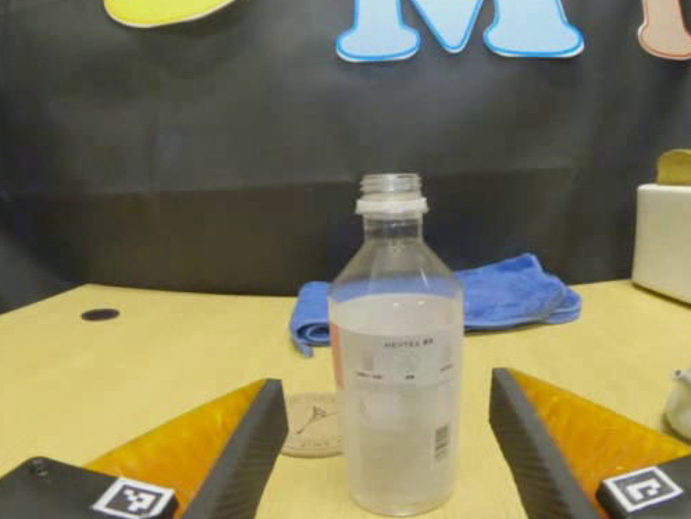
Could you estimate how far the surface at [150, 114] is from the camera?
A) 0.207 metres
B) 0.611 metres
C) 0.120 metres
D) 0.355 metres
B)
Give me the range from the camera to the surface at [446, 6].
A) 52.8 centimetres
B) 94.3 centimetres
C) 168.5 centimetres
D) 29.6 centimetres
A)
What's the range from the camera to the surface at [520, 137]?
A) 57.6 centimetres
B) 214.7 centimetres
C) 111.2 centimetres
A)
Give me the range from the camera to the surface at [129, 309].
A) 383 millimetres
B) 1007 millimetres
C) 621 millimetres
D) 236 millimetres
C)
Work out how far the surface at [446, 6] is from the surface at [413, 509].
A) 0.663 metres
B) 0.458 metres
A)
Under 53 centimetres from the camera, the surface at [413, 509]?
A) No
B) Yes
B)
